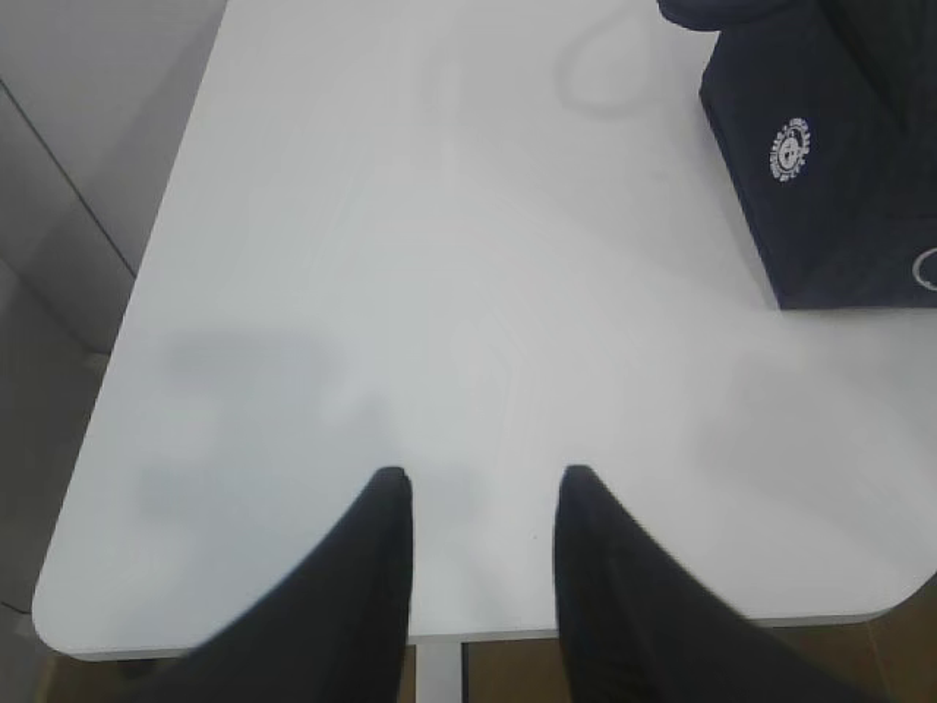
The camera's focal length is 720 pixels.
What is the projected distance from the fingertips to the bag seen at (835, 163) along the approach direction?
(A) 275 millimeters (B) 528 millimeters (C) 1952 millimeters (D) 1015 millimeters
A
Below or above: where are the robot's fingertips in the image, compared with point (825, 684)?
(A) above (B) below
A
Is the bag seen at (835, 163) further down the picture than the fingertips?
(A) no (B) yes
A
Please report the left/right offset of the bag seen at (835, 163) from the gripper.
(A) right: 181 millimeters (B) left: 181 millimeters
A
